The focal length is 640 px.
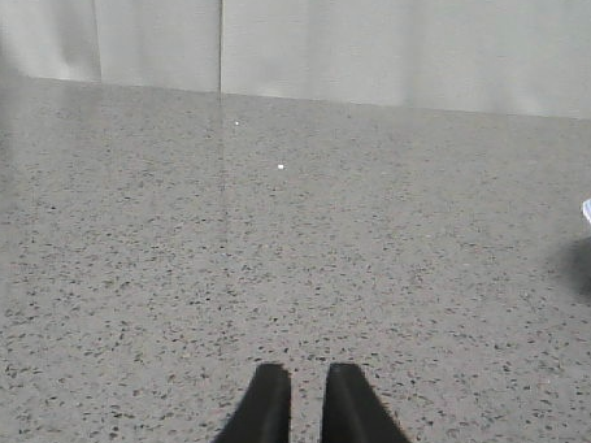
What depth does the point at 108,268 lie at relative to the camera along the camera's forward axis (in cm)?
31.3

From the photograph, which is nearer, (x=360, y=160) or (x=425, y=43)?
(x=360, y=160)

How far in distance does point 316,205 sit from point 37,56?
40.7cm

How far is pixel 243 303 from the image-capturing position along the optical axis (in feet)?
0.947

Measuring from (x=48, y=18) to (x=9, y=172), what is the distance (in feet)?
0.895

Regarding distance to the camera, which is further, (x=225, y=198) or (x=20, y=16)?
(x=20, y=16)

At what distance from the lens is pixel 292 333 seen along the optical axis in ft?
0.884

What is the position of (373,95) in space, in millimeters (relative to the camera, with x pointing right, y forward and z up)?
(76, 620, 122)

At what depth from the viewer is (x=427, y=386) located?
9.50 inches

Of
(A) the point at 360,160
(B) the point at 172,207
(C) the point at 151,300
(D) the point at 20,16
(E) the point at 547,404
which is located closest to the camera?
(E) the point at 547,404

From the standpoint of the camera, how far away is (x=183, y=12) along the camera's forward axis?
1.987ft

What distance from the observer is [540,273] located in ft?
1.065

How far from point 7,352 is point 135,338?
0.156 ft

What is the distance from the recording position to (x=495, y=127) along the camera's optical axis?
562 mm

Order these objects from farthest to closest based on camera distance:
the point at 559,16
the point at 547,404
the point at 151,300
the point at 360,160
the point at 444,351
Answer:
the point at 559,16 > the point at 360,160 > the point at 151,300 > the point at 444,351 > the point at 547,404

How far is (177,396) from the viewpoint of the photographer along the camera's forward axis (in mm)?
231

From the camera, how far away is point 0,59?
26.04 inches

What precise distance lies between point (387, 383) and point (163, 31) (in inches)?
18.68

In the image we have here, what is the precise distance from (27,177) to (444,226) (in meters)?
0.264

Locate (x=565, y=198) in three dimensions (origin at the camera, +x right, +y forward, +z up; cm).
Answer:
(17.8, 42.0, 1.5)

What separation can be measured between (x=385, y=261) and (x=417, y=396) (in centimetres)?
10.3

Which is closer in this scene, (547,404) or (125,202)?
(547,404)

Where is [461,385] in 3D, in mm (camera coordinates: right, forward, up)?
(63, 243, -62)
